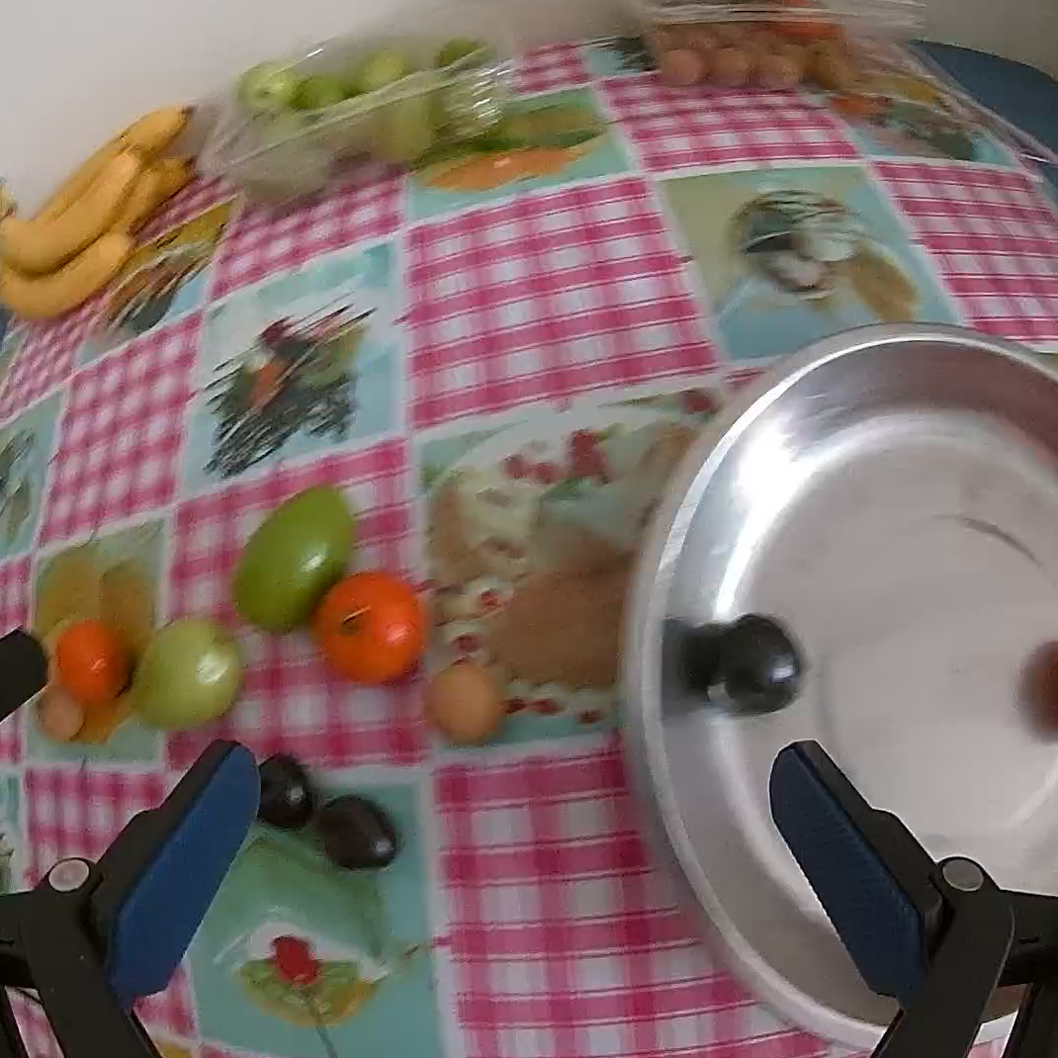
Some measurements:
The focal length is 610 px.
- What's your best estimate of how long the green mango is (cm)? No need to be exact.
- In real life, the green mango is about 6 cm long.
- depth check: the green apple vs the dark plum, which is farther
- Measured from the camera, the farther of the green apple and the dark plum is the green apple.
- Please estimate how far the green apple at (188,671) lies from the steel bowl at (942,717). Report lengths in cm. No need to be exact.
- The segment joining the green apple and the steel bowl has a length of 26 cm.
